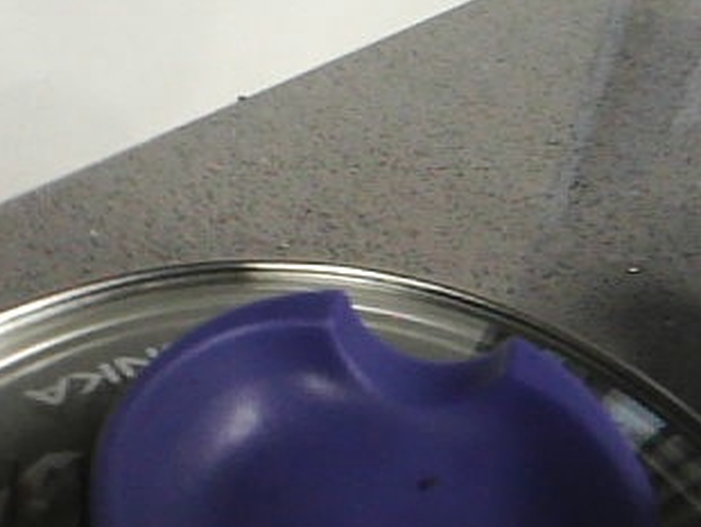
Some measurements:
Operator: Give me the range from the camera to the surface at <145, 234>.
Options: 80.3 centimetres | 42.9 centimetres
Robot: 42.9 centimetres
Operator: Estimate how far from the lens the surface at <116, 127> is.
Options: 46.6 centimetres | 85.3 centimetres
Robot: 46.6 centimetres
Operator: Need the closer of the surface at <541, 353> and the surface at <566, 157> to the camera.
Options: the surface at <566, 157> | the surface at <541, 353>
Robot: the surface at <541, 353>
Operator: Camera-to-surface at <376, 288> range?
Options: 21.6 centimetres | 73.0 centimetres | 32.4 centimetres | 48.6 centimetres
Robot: 21.6 centimetres
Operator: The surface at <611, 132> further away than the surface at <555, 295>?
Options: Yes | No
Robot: Yes
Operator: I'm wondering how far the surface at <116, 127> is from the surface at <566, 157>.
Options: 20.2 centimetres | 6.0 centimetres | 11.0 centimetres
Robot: 20.2 centimetres
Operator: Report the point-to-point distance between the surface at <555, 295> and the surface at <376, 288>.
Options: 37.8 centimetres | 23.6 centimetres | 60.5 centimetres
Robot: 23.6 centimetres
